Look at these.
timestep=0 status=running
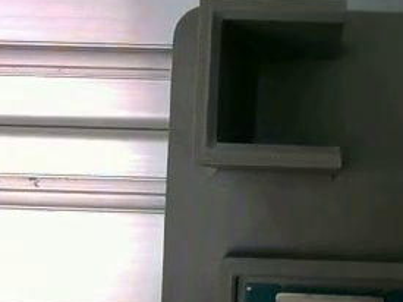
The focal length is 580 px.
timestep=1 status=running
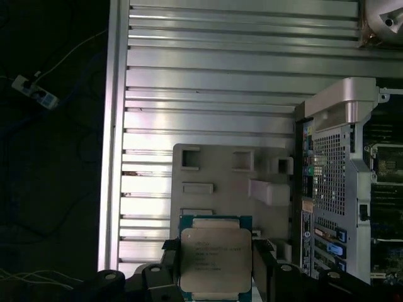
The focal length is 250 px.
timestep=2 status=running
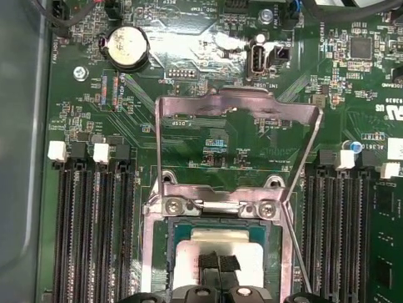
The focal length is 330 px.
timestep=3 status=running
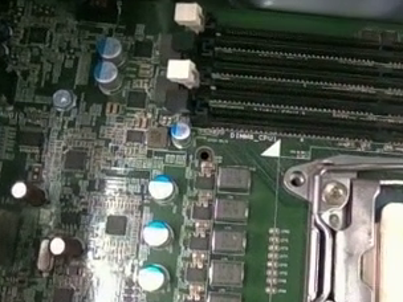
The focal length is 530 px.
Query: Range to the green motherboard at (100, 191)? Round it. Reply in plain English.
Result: Close to 19 cm.
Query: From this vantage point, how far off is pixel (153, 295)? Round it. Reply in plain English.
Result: Roughly 17 cm.
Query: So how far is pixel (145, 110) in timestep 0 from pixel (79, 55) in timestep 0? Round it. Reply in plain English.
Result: About 3 cm.
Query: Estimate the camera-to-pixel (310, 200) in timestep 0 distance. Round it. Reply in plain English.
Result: Approximately 16 cm.
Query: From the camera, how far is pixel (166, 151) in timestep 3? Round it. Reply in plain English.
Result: The camera is 19 cm from pixel (166, 151) in timestep 3.
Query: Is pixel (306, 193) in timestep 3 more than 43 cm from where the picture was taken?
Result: nope
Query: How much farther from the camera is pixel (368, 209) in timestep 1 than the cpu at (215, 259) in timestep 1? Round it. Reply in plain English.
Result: That's about 16 cm.
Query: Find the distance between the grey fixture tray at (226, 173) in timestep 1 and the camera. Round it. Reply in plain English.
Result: 46 cm from the camera.
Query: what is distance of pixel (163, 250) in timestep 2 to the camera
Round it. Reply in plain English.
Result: About 17 cm from the camera.
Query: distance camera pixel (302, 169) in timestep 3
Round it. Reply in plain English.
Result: That's 18 cm.
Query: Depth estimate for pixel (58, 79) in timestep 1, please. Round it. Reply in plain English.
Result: Estimated at 128 cm.
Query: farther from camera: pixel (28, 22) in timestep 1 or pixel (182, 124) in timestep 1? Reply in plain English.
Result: Pixel (28, 22) in timestep 1, it's more distant.
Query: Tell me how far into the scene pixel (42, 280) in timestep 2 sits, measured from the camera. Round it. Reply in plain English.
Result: Roughly 17 cm.
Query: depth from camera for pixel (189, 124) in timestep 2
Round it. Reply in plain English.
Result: 17 cm from the camera.
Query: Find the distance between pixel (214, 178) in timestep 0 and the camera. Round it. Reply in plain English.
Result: It's about 17 cm away.
